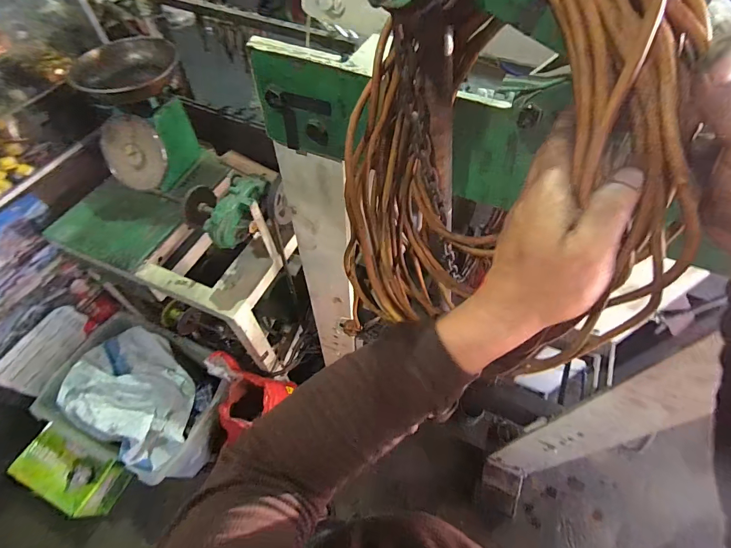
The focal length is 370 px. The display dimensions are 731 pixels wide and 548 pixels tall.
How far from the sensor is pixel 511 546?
119.8cm

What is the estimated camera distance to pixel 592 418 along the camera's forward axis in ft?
2.441

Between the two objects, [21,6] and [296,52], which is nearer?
[296,52]

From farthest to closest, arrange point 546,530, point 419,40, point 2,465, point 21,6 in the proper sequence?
1. point 546,530
2. point 2,465
3. point 21,6
4. point 419,40

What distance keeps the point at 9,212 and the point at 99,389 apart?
508 mm

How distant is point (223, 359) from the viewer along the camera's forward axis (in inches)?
44.92

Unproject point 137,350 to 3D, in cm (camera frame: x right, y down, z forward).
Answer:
(-72.1, 24.2, 117.5)

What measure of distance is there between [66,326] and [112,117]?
633 millimetres

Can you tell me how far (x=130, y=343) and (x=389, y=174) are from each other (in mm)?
1140

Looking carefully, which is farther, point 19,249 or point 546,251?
point 19,249

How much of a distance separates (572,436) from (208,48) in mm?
1348

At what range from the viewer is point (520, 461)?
1238 mm

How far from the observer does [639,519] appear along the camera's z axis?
123.4 cm

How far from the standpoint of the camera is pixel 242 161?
1.074 m

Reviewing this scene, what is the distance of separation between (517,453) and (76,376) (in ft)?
4.552

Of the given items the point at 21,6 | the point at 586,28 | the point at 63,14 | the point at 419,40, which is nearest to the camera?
the point at 586,28

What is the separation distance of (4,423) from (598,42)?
1.521 m

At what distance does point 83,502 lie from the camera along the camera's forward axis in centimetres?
105.8

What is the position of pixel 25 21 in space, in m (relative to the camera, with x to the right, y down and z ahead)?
(-0.788, -0.586, 0.861)

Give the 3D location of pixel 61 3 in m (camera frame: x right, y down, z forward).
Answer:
(-0.749, -0.666, 0.915)

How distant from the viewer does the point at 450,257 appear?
490 mm

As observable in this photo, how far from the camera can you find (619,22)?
21.2 centimetres
